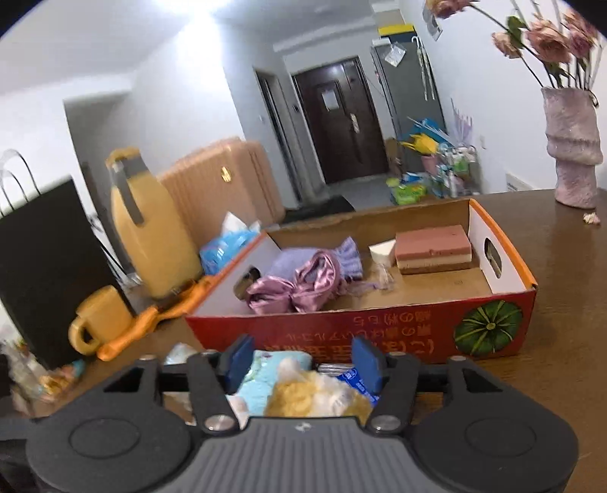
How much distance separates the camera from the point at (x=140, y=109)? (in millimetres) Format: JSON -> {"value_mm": 2609}
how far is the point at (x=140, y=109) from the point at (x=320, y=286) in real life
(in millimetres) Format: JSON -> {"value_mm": 3688}
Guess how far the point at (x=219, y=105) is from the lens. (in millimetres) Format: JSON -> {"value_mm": 2426}
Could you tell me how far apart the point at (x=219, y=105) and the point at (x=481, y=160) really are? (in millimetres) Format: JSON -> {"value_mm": 2455}
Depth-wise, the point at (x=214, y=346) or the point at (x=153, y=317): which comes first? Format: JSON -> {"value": "point at (x=214, y=346)"}
